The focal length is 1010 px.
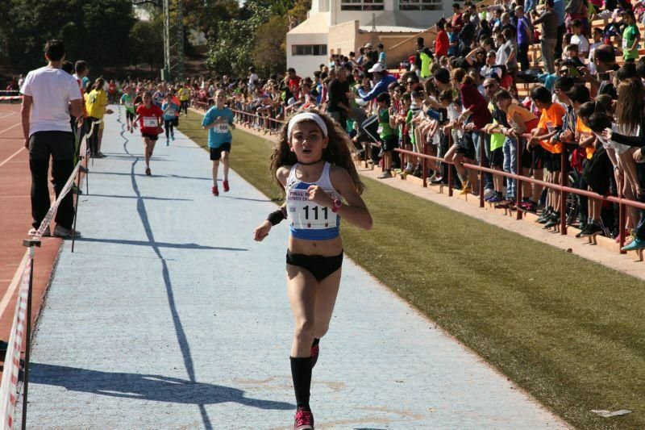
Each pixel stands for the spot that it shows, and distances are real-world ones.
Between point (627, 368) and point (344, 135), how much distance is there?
267 centimetres

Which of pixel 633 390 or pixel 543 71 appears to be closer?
pixel 633 390

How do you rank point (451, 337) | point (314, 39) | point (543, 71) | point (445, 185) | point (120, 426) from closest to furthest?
point (120, 426) < point (451, 337) < point (445, 185) < point (543, 71) < point (314, 39)

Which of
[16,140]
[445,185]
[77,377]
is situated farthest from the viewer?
[16,140]

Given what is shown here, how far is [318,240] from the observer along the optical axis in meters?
6.04

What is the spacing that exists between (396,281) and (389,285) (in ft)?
0.73

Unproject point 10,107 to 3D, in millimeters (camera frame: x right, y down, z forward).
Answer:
(-21424, -7372, 69125)

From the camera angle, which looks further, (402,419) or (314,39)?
(314,39)

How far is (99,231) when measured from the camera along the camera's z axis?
13914 millimetres

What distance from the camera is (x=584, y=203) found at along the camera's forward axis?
513 inches

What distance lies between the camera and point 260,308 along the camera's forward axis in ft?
30.4

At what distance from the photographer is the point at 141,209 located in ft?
54.1

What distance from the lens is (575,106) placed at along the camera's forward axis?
1258 centimetres

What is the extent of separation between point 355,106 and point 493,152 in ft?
30.0

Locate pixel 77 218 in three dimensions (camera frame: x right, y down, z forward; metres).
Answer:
(-3.69, 0.05, 15.15)

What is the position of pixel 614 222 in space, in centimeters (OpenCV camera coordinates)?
(364, 9, 1253)

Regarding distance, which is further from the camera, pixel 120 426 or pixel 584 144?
pixel 584 144

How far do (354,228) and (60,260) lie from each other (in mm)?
4648

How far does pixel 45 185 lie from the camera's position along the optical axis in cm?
1234

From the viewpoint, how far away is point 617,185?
11742mm

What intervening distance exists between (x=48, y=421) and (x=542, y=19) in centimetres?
1725

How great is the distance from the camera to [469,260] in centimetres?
1170

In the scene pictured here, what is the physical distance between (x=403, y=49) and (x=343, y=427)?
4322 centimetres
